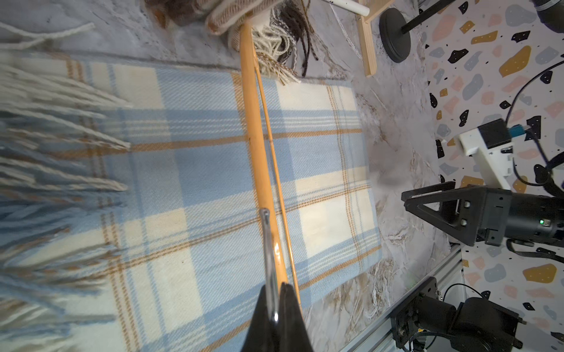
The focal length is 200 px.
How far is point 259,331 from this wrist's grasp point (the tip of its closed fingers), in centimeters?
3.1

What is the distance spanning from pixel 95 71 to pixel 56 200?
106 millimetres

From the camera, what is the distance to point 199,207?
0.20 m

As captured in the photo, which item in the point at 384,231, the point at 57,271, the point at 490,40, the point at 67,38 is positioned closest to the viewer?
the point at 57,271

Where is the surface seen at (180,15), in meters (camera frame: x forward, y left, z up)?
(0.216, 0.107, 0.172)

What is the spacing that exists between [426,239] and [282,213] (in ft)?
1.49

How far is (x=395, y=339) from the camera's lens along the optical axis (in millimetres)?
397

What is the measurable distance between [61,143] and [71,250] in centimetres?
7.7

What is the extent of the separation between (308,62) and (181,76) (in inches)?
7.95

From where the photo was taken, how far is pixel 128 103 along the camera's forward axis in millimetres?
180

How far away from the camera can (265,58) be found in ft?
0.88

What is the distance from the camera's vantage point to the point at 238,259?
0.731 ft

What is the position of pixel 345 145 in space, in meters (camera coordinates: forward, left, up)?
(0.335, -0.113, 0.059)

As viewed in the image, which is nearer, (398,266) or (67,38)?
(67,38)

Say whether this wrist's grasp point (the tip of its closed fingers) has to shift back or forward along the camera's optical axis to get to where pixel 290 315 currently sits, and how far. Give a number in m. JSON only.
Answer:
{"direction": "back", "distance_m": 0.024}

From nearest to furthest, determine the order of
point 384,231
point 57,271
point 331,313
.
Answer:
point 57,271, point 331,313, point 384,231

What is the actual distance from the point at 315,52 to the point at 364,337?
0.47 m

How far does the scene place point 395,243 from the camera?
427 millimetres

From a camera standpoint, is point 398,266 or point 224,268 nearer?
point 224,268

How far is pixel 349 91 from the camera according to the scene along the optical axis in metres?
0.35

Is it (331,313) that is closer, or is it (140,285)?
(140,285)

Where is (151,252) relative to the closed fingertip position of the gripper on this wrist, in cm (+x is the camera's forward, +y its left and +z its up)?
(8.4, 11.6, -0.9)

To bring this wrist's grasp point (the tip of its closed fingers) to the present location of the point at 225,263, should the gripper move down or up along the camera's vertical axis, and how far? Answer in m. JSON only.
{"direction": "down", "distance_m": 0.032}

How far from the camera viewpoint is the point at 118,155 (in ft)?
0.56

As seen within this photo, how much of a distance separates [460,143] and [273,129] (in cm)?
25.8

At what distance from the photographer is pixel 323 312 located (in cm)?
30.7

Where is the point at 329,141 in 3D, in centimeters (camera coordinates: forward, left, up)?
(31.5, -8.0, 6.1)
